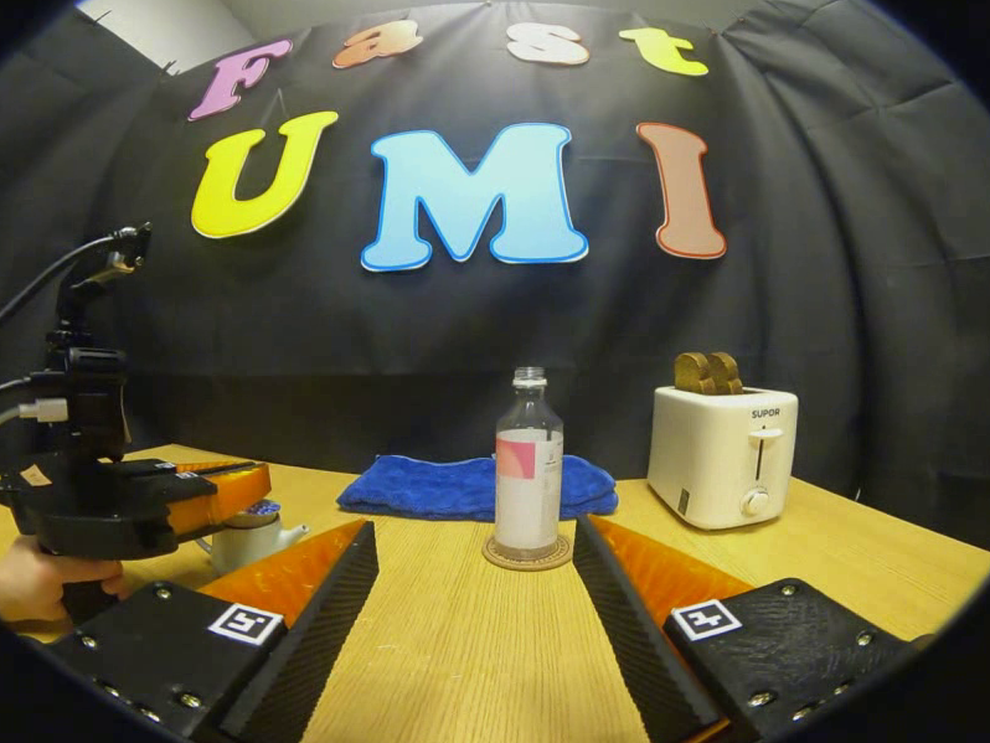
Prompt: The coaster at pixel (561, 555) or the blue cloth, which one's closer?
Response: The coaster

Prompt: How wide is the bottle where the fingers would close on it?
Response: 2.2 inches

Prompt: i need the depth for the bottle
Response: 12.3 inches

